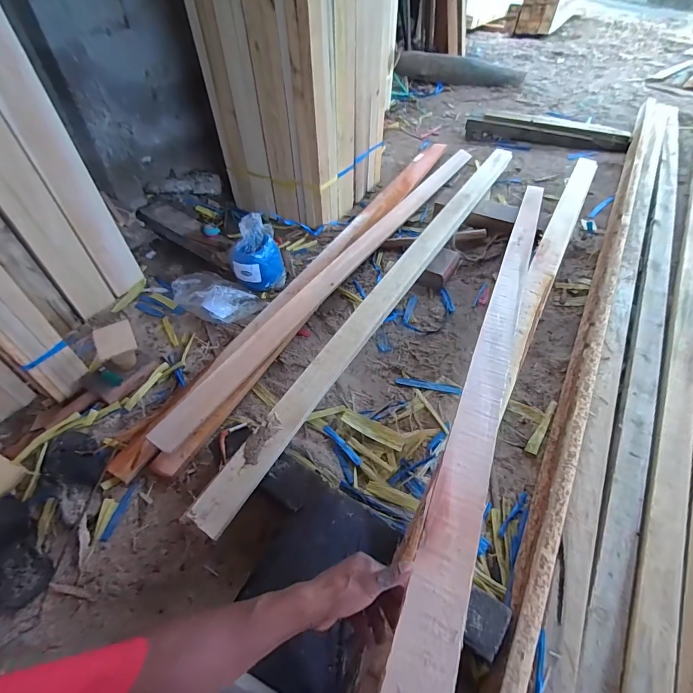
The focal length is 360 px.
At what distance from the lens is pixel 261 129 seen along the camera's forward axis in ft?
4.555

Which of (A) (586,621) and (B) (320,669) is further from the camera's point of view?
(A) (586,621)

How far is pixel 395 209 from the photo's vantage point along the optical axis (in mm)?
1531

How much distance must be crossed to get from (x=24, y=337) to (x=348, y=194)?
1265 millimetres

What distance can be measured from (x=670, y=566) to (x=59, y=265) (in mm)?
1723

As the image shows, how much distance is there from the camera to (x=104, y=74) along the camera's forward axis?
122.2 cm

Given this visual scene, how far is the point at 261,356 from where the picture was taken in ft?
3.408

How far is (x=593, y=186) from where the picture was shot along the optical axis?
1.725 metres

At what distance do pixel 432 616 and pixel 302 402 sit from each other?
52.2 cm

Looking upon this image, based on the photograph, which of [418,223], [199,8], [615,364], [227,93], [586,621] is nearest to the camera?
[586,621]

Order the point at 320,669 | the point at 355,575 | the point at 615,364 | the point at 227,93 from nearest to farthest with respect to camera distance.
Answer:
the point at 355,575 → the point at 320,669 → the point at 615,364 → the point at 227,93

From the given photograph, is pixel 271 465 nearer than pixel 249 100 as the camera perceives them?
Yes

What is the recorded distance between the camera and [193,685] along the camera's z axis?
1.198ft

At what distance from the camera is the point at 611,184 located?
1723 millimetres

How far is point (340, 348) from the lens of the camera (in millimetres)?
973

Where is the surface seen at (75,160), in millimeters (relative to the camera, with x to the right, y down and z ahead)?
(-773, -531, 1040)

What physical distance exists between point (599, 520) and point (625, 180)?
4.867ft

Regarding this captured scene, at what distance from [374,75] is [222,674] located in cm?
175.0

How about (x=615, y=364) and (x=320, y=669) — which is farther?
(x=615, y=364)

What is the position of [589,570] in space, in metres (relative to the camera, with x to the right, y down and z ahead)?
(0.487, 0.449, 0.731)

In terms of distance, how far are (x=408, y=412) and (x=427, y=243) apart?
60.8 centimetres

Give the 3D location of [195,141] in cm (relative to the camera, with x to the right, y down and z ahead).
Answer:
(-73.9, -100.2, 178.0)

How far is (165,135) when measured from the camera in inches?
63.51
